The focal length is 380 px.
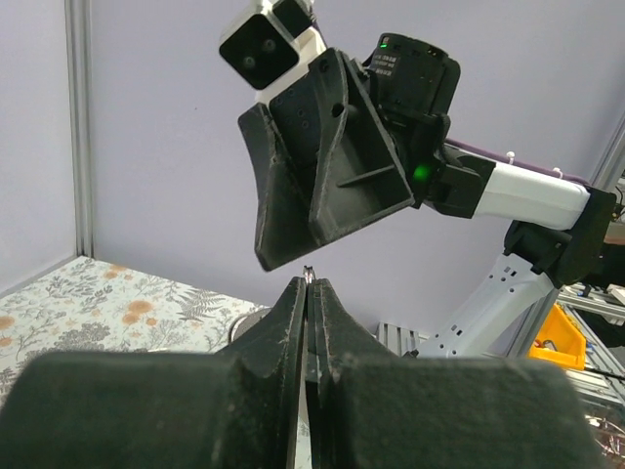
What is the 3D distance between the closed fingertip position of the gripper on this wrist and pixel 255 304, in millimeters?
718

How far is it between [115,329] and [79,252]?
0.35m

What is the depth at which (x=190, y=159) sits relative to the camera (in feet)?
2.65

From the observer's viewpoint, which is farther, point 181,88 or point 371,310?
point 371,310

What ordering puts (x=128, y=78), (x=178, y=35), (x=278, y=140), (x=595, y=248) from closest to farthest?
(x=278, y=140) < (x=595, y=248) < (x=178, y=35) < (x=128, y=78)

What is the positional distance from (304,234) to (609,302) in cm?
143.7

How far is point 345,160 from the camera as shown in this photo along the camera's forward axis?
19.9 cm

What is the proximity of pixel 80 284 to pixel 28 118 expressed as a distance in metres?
0.33

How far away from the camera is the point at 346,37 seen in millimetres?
668

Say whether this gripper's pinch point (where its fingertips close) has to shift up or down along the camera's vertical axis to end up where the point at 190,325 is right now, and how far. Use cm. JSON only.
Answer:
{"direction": "down", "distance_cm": 14.9}

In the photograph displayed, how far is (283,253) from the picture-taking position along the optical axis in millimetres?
186

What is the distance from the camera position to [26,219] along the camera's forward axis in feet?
2.47

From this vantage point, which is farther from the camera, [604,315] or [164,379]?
[604,315]

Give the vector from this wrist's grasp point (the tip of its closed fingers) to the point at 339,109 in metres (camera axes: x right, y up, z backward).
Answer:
(0.017, 0.088, -0.054)

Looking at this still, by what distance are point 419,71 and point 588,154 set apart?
22.79 inches

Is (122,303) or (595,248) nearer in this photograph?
(595,248)

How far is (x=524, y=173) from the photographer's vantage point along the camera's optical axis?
37.6 centimetres

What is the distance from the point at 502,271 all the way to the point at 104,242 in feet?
2.87

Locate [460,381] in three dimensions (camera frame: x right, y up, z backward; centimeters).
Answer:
(1.2, -1.2, -3.2)

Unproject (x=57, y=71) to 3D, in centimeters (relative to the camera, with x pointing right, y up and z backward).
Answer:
(-50.6, 32.9, -73.6)

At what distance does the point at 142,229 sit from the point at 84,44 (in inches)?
15.54

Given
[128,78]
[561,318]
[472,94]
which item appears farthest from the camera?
[561,318]

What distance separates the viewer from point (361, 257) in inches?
32.54

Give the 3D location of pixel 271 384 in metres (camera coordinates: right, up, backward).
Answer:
(-0.005, -0.016, -0.043)

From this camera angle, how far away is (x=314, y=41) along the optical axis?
24.4 cm

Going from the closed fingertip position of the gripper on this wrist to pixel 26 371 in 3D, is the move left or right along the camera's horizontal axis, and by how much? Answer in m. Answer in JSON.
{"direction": "left", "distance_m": 0.021}

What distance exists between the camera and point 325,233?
15.6 cm
